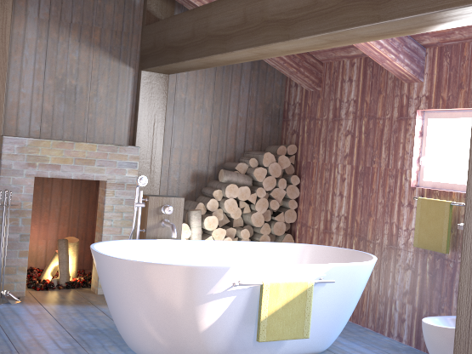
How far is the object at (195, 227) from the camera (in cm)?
669.2
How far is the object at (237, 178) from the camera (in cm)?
695.3
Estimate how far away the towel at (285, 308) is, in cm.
458.4
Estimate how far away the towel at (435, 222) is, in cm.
530.5
